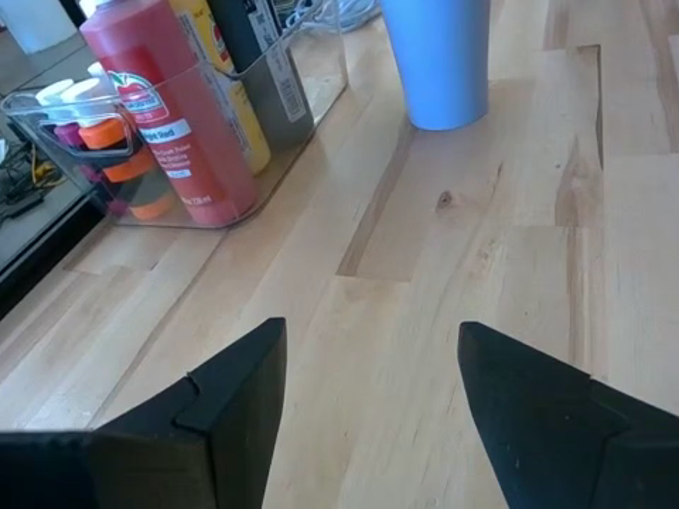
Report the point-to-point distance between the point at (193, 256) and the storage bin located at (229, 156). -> I'd say 0.071 meters.
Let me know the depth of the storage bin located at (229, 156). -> It's 0.292 meters away.
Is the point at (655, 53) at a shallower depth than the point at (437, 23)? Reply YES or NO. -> NO
